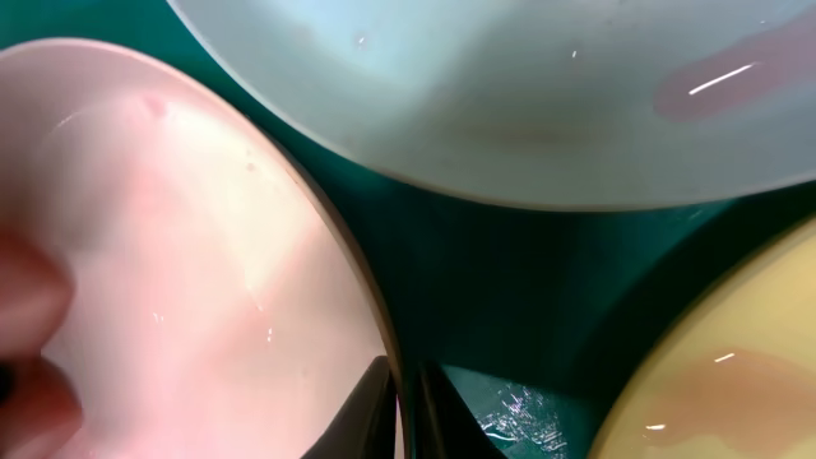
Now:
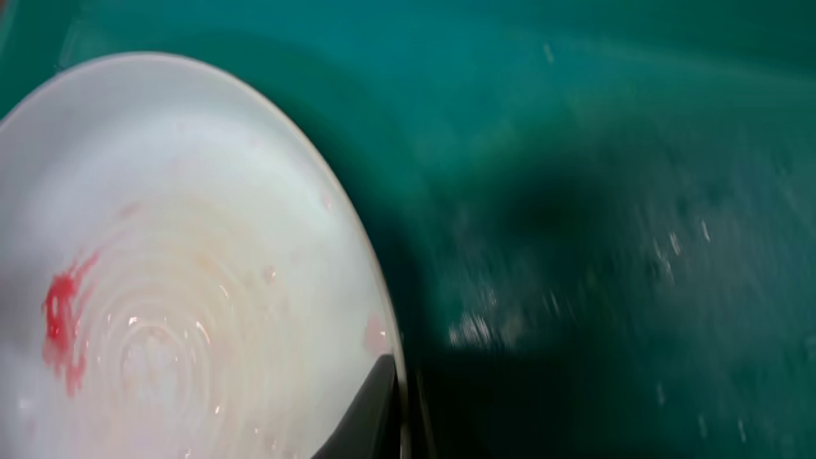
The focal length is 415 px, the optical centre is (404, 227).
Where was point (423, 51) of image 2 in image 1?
out of view
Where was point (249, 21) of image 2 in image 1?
out of view
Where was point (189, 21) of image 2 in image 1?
out of view
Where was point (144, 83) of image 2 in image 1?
out of view
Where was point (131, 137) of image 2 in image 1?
out of view
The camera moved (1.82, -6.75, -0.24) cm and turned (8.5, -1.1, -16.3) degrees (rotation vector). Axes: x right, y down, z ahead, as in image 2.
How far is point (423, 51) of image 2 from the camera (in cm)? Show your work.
In image 1: out of view, so can't triangulate
Depth by eye ≈ 10.7 cm
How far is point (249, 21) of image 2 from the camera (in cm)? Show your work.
In image 1: out of view, so can't triangulate
Depth by eye ≈ 12.7 cm
